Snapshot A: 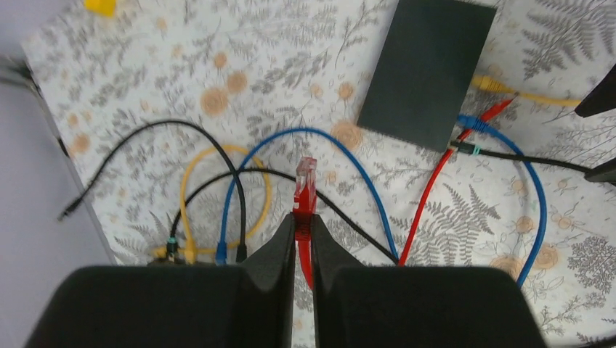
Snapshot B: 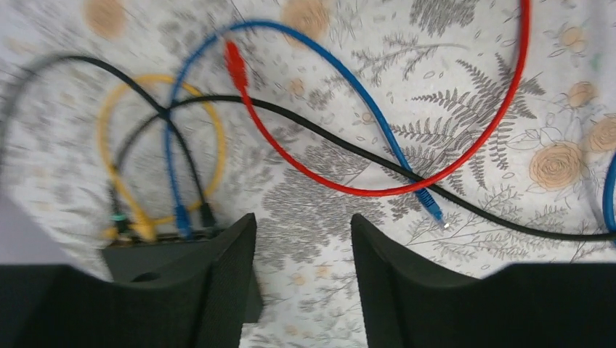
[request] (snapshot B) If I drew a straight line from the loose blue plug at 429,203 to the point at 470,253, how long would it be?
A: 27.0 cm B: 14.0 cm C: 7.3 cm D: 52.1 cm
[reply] C: 7.3 cm
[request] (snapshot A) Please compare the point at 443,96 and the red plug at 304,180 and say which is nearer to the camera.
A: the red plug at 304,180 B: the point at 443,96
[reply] A: the red plug at 304,180
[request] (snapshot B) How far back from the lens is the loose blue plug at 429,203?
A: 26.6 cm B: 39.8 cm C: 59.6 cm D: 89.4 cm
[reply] A: 26.6 cm
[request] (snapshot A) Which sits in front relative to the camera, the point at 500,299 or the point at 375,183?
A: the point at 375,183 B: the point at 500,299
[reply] B: the point at 500,299
